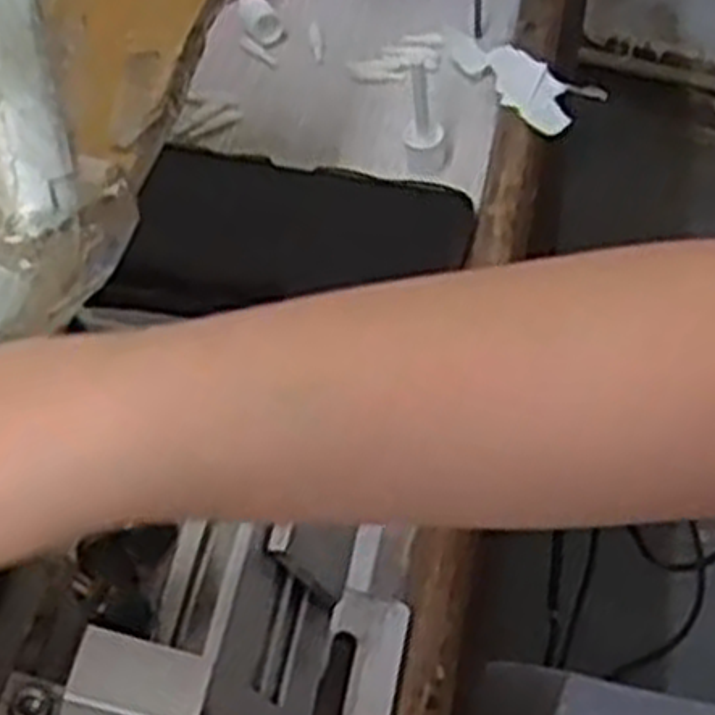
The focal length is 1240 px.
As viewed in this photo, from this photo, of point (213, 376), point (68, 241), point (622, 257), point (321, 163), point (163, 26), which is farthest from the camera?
point (321, 163)

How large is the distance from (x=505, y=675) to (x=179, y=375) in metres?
0.463

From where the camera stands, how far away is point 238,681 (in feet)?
1.157

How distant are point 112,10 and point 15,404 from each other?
0.242 m

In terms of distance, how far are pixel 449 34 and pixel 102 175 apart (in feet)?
0.982

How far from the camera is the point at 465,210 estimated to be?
1.888 ft

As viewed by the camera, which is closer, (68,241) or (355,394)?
(355,394)

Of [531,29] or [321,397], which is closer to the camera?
[321,397]

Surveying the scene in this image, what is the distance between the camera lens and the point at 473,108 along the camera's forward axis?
61.6 cm

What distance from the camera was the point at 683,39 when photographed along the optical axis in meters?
1.640

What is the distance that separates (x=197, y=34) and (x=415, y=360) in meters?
0.211

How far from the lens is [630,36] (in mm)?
1676

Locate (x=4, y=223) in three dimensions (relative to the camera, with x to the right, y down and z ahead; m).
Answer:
(-0.106, -0.040, 0.374)

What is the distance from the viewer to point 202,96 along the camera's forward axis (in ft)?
2.088

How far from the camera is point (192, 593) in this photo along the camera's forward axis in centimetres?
35.8

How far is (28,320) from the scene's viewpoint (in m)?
0.358

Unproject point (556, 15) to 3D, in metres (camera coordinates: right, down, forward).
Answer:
(0.107, -0.185, 0.665)

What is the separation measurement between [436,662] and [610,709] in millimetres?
246

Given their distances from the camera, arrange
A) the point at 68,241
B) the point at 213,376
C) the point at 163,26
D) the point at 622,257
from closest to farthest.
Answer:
the point at 213,376 → the point at 622,257 → the point at 68,241 → the point at 163,26

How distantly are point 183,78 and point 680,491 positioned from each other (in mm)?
228

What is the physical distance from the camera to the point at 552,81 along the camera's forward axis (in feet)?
2.019

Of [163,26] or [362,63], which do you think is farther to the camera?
[362,63]

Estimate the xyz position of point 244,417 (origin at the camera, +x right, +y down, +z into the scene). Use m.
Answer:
(-0.023, 0.012, 0.257)
